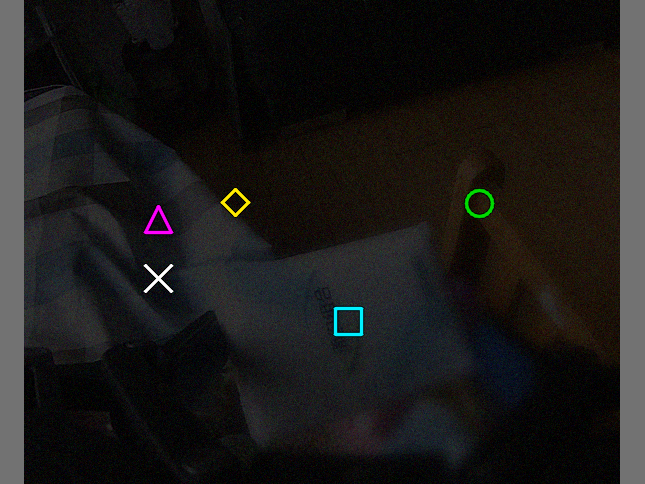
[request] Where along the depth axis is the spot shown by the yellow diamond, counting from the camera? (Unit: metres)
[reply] around 1.015 m
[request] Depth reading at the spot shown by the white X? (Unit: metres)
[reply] around 0.472 m
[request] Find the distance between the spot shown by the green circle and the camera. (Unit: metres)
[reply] around 0.318 m
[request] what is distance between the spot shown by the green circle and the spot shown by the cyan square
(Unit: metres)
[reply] around 0.222 m
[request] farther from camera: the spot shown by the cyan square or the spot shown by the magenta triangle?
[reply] the spot shown by the magenta triangle
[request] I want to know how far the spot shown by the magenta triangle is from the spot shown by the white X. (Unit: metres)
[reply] around 0.105 m
